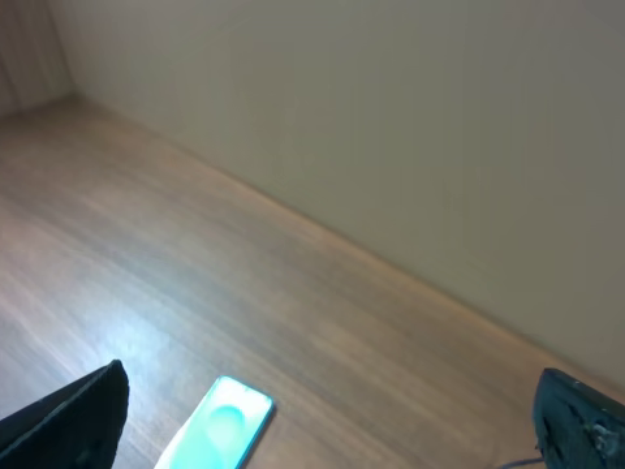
| greater camera distance (point (65, 395), point (57, 343)) | point (57, 343) |
| estimated depth of point (34, 374) | 47.2cm |
| point (14, 52) distance to camera | 80.5cm |
